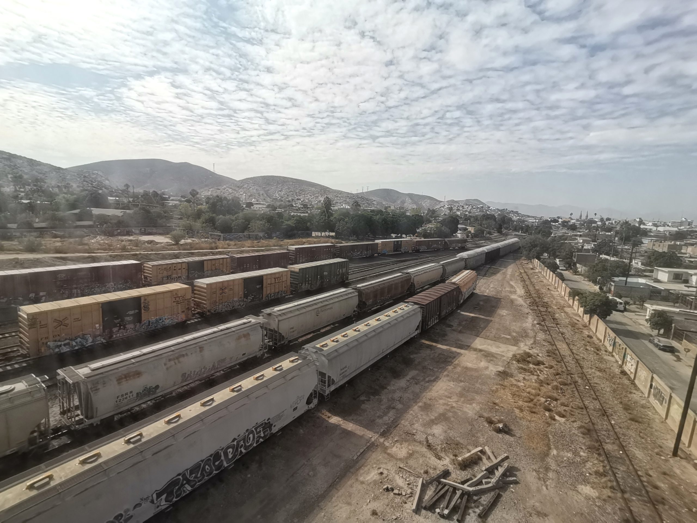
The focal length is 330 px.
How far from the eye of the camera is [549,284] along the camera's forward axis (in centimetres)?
5406

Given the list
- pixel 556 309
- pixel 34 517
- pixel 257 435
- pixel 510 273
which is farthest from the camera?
pixel 510 273

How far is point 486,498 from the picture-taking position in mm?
11297

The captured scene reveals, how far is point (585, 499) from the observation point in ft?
37.9

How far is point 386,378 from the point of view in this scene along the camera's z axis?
1897 centimetres

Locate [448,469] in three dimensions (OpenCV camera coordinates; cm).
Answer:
(373, 772, 1244)

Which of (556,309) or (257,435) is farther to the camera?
(556,309)

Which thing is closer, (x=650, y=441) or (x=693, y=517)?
(x=693, y=517)

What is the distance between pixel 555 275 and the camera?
56062 millimetres

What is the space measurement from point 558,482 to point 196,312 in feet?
80.2

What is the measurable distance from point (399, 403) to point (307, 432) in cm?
497

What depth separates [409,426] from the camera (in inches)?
583

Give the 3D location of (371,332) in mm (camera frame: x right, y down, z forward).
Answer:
(1265, 3946, 18609)

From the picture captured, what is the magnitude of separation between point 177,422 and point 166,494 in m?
1.80

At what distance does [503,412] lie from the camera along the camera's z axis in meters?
16.4

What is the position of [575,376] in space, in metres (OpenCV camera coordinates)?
(14.15, 7.18, 20.88)

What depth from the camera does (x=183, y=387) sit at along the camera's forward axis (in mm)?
15609

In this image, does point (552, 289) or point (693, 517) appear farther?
point (552, 289)

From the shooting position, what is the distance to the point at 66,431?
42.0 feet

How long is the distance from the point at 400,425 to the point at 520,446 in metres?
5.00

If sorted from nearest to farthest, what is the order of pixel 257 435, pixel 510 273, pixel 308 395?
pixel 257 435
pixel 308 395
pixel 510 273

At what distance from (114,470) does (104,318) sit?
14.8 metres

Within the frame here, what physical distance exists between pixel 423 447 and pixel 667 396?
43.2 ft
